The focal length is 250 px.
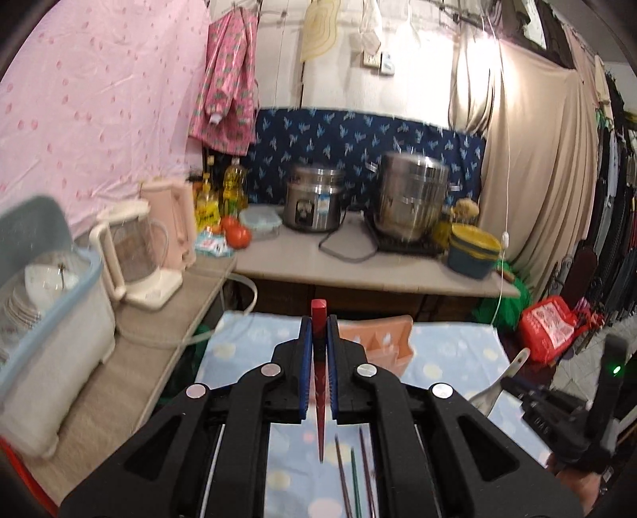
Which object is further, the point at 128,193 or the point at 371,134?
the point at 371,134

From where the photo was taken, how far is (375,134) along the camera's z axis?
103.8 cm

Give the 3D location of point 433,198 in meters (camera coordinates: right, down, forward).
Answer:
(0.420, -0.220, 0.813)

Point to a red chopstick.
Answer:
[319,383]

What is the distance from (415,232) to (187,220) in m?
0.768

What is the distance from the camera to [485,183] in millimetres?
968

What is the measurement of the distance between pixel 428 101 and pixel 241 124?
0.981 meters

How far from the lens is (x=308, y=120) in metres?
1.023

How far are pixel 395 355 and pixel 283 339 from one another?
0.273 meters

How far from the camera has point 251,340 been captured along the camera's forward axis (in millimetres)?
516

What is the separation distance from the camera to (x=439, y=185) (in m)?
0.791

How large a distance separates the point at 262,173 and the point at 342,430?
1160mm

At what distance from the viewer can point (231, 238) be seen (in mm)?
797

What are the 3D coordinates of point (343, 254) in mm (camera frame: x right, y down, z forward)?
(87, -15, 867)

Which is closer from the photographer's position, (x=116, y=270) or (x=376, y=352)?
(x=376, y=352)

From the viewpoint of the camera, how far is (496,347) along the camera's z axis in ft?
1.695

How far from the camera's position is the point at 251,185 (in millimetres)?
1232

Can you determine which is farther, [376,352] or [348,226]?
[348,226]
